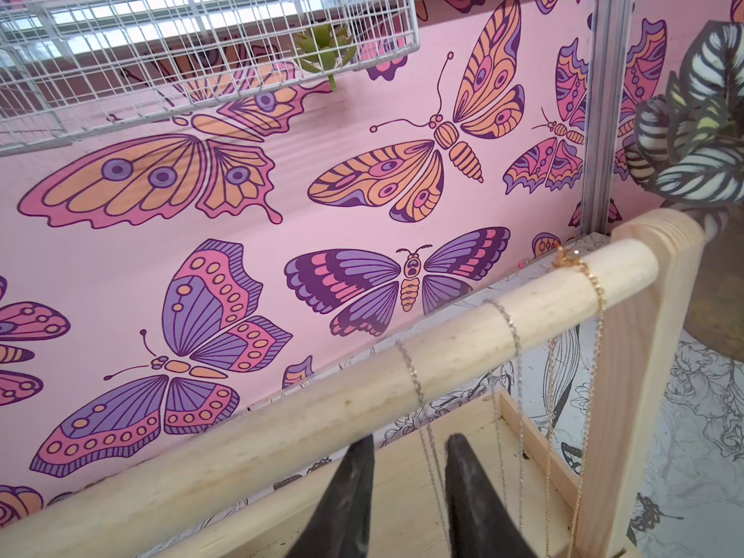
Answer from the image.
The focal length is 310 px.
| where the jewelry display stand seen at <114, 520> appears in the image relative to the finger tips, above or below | below |
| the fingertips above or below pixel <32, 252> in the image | below |
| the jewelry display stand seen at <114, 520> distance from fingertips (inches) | 2.7 |
